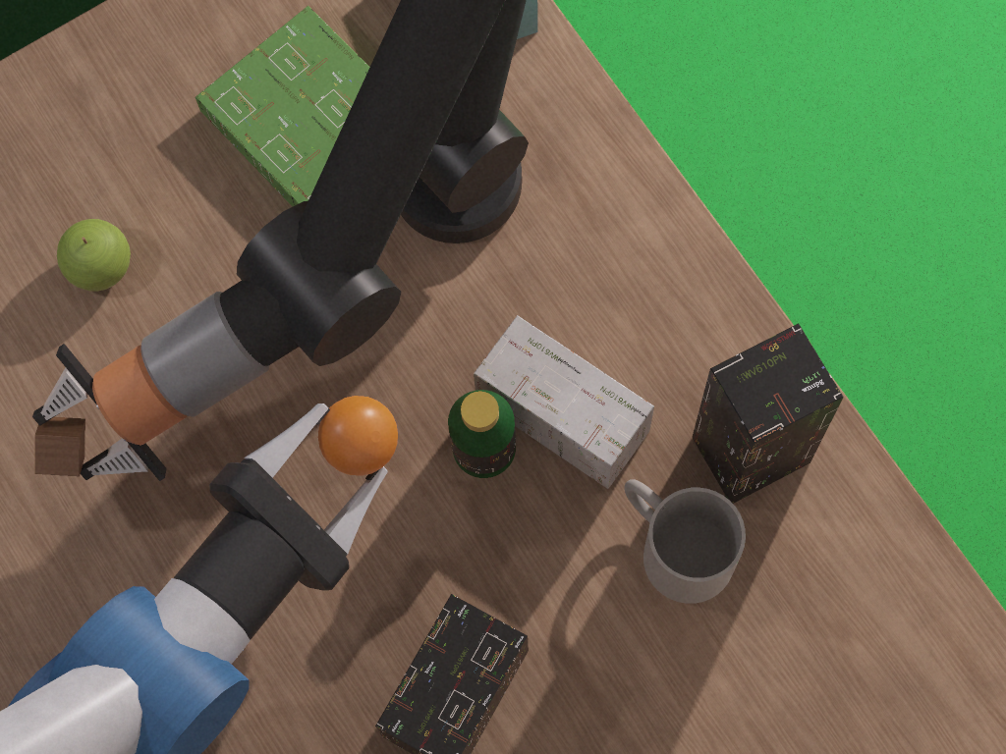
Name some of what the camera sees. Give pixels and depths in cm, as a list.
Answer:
- bottle [482,433]: 153.2 cm

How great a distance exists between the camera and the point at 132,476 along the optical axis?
162.8 cm

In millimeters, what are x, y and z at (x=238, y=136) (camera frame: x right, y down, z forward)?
(-233, -212, 1689)

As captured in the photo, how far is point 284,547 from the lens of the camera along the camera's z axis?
4.715 feet

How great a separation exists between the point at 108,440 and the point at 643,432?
457 mm

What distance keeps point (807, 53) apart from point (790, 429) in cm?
130.1

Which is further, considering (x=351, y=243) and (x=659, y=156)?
(x=659, y=156)

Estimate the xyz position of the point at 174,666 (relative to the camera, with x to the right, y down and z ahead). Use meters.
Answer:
(-0.236, 0.208, 1.378)

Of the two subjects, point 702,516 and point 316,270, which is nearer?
point 316,270

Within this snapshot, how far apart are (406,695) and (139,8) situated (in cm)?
69.7

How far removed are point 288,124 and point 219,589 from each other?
472mm

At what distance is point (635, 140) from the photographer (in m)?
1.713

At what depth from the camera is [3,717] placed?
1323 mm

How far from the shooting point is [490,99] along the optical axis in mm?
1510

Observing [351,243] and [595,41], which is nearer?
[351,243]

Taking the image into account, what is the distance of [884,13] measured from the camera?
2.653 meters

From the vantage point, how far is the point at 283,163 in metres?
1.681

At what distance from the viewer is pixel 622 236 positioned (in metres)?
1.685
